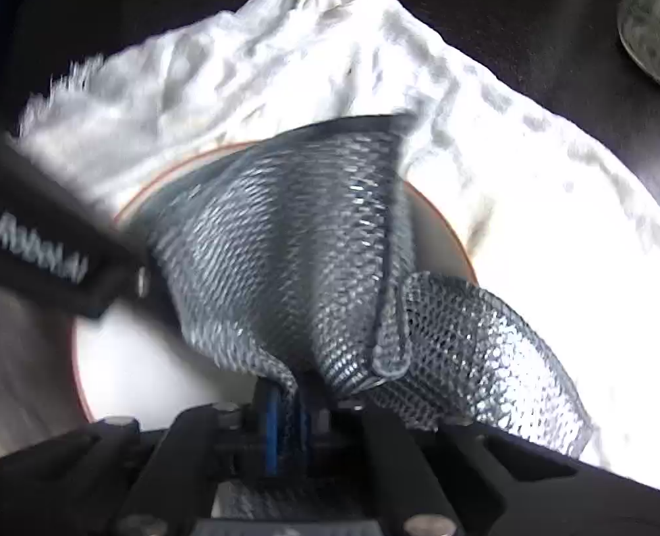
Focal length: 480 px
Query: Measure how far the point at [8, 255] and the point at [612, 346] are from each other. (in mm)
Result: Looks like 229mm.
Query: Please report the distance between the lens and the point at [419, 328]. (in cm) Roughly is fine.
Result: Looks like 12cm.
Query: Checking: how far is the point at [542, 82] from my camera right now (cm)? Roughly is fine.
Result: 27cm from the camera.
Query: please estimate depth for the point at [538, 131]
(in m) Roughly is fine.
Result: It's about 0.25m away.
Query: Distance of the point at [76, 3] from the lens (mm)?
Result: About 282mm.
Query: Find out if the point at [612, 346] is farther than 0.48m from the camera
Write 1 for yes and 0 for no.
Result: 0
